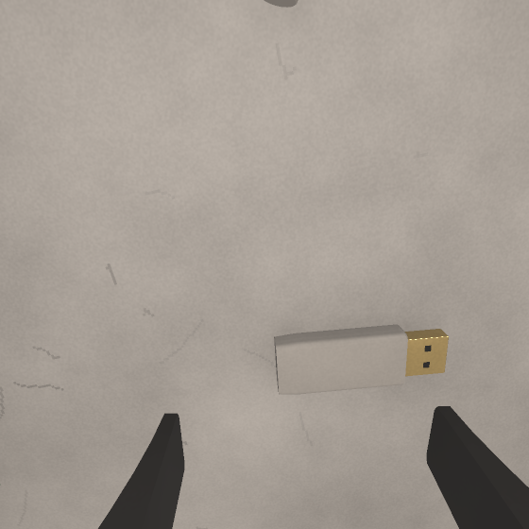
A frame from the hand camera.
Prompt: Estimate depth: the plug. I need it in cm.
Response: 9.6 centimetres

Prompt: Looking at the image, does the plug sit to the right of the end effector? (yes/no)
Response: yes

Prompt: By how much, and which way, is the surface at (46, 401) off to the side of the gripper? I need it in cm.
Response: left 7.3 centimetres

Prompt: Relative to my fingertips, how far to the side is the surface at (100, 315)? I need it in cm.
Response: left 5.4 centimetres

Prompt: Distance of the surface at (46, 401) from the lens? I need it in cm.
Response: 10.4 centimetres

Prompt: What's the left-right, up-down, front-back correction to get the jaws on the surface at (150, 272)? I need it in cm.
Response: left 3.9 centimetres, up 3.4 centimetres, forward 2.1 centimetres

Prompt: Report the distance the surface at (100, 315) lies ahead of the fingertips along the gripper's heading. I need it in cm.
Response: 2.0 centimetres

